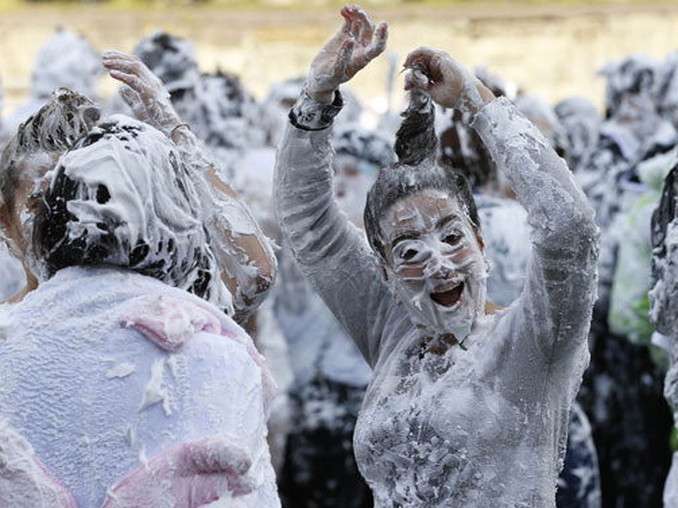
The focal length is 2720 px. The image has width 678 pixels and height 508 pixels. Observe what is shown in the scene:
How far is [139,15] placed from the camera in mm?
29163

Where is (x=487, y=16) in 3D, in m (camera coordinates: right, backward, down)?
(1.52, -27.88, -2.44)

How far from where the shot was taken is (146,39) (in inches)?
506

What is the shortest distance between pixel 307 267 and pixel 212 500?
8.03 ft

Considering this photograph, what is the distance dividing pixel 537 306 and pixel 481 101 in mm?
495

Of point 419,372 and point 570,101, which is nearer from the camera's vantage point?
point 419,372

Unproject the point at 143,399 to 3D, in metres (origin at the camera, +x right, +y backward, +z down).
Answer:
(-0.32, -4.42, 0.24)

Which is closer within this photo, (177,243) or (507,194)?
(177,243)

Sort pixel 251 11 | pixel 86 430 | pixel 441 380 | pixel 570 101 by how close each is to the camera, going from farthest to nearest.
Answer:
1. pixel 251 11
2. pixel 570 101
3. pixel 441 380
4. pixel 86 430

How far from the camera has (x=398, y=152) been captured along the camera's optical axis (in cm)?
667

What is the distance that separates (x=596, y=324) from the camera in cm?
1394

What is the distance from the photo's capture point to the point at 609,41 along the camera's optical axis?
27058mm

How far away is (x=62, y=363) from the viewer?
4.46 m

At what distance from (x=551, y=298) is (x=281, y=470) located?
6.96m

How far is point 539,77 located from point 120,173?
74.9 ft

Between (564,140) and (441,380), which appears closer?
(441,380)

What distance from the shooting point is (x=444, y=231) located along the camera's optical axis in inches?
250

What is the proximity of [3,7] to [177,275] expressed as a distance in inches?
979

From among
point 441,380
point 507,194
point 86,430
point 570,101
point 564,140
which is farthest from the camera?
point 570,101

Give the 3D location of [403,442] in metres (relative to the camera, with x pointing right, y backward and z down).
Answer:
(0.15, -6.27, 0.44)

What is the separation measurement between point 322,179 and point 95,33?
74.2 feet

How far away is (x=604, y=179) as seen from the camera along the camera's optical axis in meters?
15.1

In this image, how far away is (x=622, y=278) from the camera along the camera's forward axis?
11927 mm
